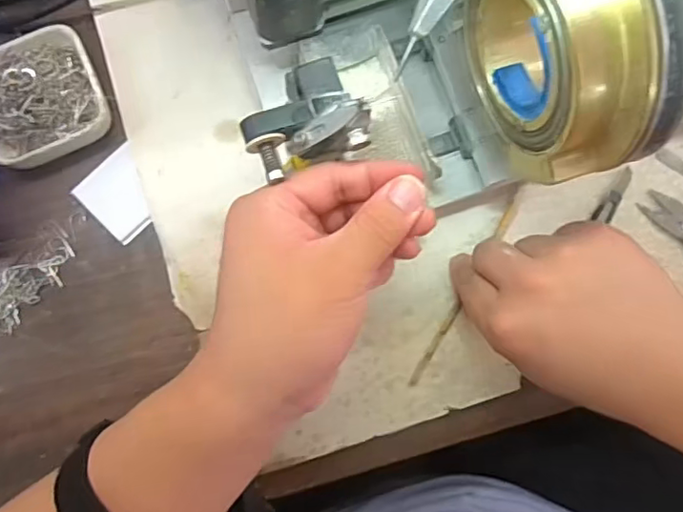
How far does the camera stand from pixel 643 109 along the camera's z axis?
0.750 feet

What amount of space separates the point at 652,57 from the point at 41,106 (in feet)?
1.147

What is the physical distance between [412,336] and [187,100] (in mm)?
224

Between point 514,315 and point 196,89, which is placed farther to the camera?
point 196,89

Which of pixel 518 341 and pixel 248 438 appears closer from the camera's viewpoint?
pixel 248 438

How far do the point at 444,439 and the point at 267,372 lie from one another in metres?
0.181

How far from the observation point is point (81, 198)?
38.6cm

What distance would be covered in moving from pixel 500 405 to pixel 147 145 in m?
0.290

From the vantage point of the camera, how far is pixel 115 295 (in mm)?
386

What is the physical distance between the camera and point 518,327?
11.90 inches

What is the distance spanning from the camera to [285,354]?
252mm

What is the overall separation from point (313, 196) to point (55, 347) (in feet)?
0.729

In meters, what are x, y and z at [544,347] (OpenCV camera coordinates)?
(0.100, 0.045, 0.301)

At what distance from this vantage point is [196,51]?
15.92 inches

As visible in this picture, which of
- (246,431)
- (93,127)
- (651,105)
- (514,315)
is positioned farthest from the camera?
(93,127)

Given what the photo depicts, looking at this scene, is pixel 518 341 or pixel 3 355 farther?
pixel 3 355

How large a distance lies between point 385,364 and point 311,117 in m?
0.185

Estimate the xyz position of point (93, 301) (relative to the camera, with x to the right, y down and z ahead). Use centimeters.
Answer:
(-16.8, 3.0, 38.3)

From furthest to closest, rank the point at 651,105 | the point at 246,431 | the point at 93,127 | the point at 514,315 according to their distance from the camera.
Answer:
1. the point at 93,127
2. the point at 514,315
3. the point at 246,431
4. the point at 651,105

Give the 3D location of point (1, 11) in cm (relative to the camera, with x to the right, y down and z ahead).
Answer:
(-25.3, -18.1, 40.7)

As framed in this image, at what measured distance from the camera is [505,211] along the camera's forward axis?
1.328 ft

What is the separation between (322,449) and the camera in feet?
1.247

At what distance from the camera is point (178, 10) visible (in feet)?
1.352
